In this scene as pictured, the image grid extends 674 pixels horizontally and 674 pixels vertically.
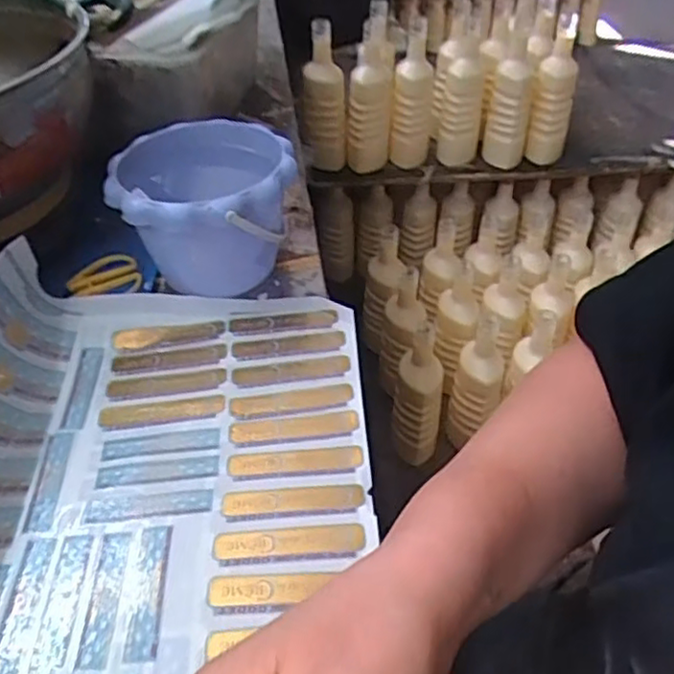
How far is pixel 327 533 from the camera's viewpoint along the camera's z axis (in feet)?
1.405

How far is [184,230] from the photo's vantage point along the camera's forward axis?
1.721 ft

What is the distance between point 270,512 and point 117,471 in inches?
4.57

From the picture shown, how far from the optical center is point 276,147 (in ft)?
1.983

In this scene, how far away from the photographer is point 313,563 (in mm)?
414

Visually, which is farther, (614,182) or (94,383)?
(614,182)

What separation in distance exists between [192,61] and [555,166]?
37.68 inches

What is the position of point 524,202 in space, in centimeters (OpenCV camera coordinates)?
(39.6, -28.3, 143.3)

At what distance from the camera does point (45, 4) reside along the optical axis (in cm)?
62.1

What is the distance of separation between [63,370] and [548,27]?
133.7 centimetres

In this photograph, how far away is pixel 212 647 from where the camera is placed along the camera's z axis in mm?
381

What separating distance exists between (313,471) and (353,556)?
71mm

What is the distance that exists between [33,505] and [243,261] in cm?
24.5

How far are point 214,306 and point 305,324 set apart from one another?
0.280 feet

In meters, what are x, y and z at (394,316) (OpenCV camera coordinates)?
(0.098, -0.034, 1.156)

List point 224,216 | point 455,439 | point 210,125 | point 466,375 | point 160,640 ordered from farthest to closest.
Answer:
point 455,439
point 466,375
point 210,125
point 224,216
point 160,640

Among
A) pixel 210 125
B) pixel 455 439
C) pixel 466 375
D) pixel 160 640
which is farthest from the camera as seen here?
pixel 455 439

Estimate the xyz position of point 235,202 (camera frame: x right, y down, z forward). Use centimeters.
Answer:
(-7.8, -10.3, 51.8)

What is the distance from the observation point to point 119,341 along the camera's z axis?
1.850 feet

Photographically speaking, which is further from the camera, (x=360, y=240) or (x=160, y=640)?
(x=360, y=240)

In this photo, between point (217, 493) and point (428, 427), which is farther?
point (428, 427)

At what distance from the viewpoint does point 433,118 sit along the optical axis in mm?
1382

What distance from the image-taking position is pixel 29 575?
41.5 cm
